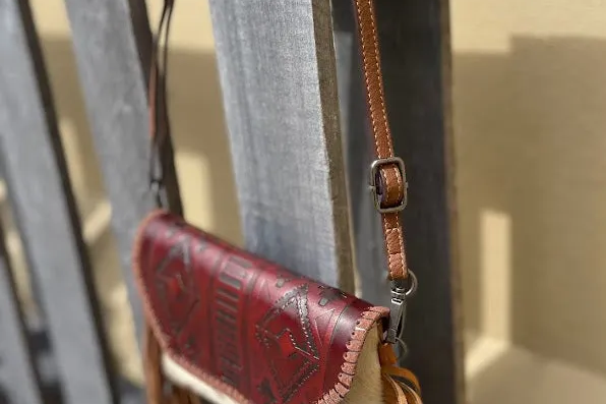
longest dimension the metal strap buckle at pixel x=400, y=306 Roughly 0.052m.
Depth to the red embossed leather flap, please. It's roughly 0.667m from the lens.
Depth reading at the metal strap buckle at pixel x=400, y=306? Maybe 0.595m.
